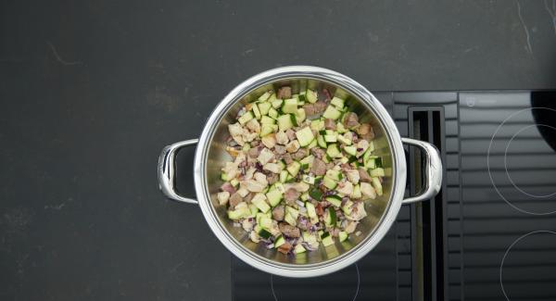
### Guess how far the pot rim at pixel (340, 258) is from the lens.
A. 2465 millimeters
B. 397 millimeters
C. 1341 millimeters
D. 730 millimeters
D. 730 millimeters

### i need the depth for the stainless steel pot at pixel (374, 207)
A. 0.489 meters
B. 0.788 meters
B. 0.788 meters

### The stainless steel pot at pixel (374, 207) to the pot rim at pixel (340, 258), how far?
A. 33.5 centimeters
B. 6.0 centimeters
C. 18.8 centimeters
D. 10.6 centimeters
D. 10.6 centimeters

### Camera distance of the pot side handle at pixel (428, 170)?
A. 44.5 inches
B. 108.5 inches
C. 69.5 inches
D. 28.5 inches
D. 28.5 inches

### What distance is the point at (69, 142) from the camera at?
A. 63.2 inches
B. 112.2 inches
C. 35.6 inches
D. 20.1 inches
C. 35.6 inches

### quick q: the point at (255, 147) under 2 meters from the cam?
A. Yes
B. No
A. Yes

